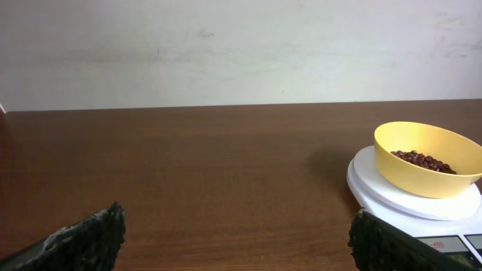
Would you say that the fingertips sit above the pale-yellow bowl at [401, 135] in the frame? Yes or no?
No.

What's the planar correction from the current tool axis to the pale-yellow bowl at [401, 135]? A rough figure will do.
Aligning the claw with the pale-yellow bowl at [401, 135] in the gripper frame takes 23 cm to the right and 8 cm down.

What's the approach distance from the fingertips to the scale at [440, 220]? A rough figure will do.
To be level with the scale, the gripper must still advance 13 cm.

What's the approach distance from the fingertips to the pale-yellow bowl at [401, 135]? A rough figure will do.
To be level with the pale-yellow bowl, the gripper must still advance 24 cm.

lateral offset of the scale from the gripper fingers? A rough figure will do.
Seen from the wrist camera, the scale is offset from the fingertips by 22 cm to the right.

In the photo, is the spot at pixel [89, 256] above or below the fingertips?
In the photo, the spot at pixel [89, 256] is below the fingertips.

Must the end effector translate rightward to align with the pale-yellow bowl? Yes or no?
Yes.

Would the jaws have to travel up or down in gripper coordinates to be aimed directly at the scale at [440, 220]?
To aim directly at the scale at [440, 220], the end effector must shift, in its own frame, down.

